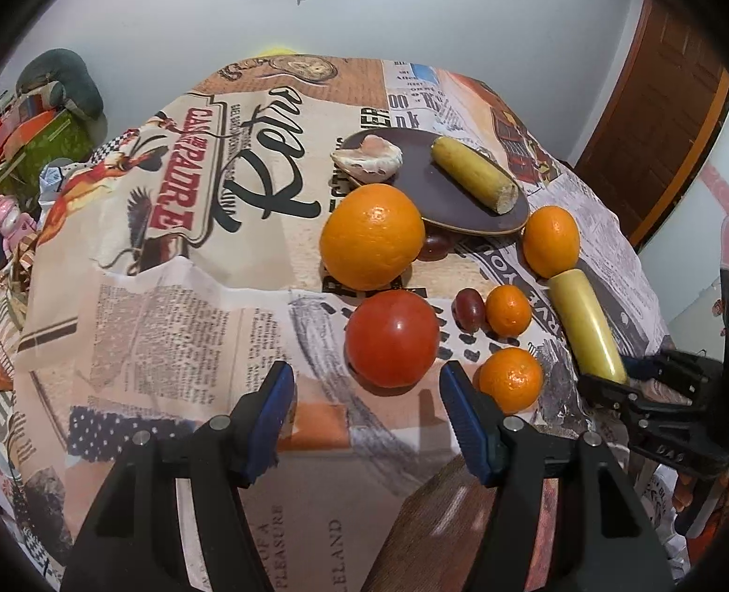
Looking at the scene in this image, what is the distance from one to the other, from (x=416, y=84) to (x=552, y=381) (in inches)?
20.61

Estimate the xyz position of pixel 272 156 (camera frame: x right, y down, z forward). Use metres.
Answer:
(-0.089, -0.134, 0.244)

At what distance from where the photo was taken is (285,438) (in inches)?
4.76

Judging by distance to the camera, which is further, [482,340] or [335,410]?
[482,340]

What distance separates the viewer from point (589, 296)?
172mm

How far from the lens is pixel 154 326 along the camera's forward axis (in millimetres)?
130

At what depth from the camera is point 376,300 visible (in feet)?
0.45

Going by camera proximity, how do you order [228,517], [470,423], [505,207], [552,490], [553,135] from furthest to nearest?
[553,135] → [505,207] → [552,490] → [470,423] → [228,517]

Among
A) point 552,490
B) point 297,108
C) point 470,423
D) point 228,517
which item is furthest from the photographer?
point 297,108

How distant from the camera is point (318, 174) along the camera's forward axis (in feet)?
0.80

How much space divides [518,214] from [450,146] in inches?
3.91

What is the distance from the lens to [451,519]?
0.322ft

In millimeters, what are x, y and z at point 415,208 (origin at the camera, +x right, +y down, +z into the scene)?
(30, -52, 163)

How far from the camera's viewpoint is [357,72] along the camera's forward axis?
430 mm

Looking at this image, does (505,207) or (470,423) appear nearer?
(470,423)

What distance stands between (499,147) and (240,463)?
44.6cm

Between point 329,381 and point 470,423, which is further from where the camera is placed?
point 329,381

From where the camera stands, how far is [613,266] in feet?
0.81

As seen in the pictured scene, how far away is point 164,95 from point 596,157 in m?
2.63

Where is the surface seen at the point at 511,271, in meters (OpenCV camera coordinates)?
(0.118, -0.020, 0.210)

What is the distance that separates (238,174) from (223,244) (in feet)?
0.27

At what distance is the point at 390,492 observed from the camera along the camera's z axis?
10.7 cm

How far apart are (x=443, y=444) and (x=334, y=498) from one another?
0.06 m
